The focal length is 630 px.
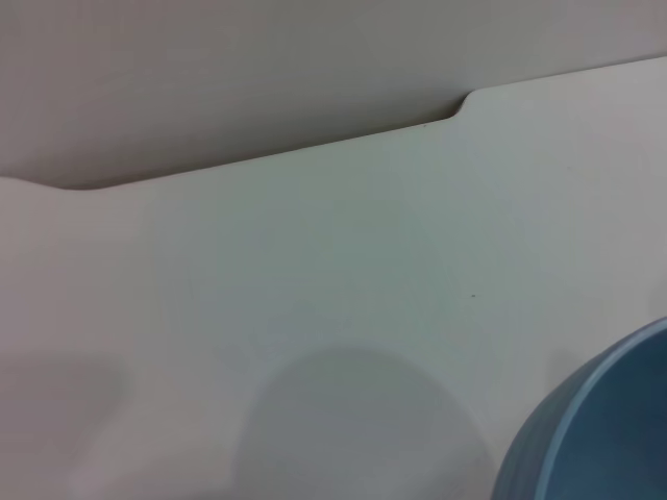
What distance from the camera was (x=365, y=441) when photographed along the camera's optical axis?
0.33m

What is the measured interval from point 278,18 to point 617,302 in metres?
0.31

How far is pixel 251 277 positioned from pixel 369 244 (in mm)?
86

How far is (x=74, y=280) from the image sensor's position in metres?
0.33

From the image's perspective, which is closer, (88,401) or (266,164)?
(88,401)

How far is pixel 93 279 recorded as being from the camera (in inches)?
13.04

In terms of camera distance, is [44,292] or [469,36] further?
[469,36]

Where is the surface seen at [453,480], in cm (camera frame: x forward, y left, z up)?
(33.4, -6.6, -11.9)

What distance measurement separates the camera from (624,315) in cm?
45.4

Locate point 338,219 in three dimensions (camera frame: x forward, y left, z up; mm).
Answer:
(411, -8, 22)

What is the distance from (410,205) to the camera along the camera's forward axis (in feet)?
1.45

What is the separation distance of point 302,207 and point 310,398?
5.08 inches

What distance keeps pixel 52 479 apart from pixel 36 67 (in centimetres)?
19.3

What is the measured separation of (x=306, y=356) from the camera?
13.59 inches

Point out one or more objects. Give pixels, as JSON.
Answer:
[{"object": "bowl", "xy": [594, 443]}]

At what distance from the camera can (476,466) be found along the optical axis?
0.34m

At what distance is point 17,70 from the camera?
30.8 centimetres

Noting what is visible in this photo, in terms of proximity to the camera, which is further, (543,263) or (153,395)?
(543,263)
